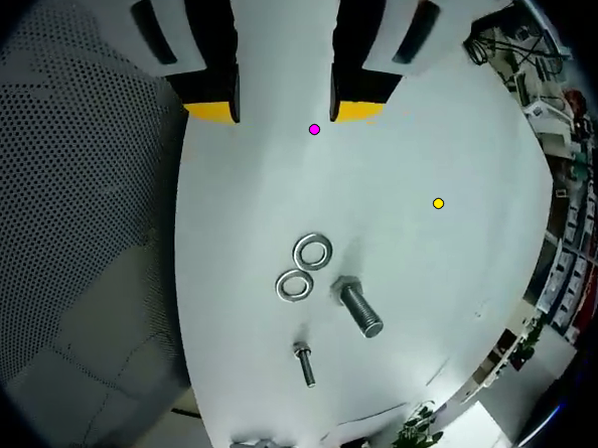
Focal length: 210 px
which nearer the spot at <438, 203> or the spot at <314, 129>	the spot at <314, 129>
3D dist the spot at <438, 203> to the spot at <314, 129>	17 centimeters
